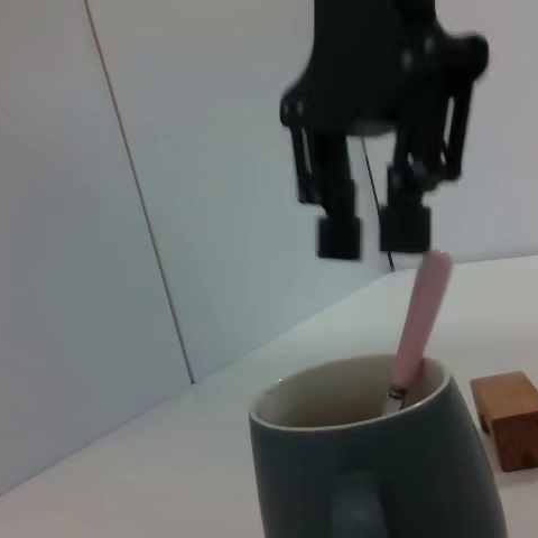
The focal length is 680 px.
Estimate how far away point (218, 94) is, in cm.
70.6
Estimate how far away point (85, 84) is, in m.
0.589
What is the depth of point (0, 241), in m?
0.526
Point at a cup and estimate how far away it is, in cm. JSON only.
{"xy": [376, 472], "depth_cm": 22.8}
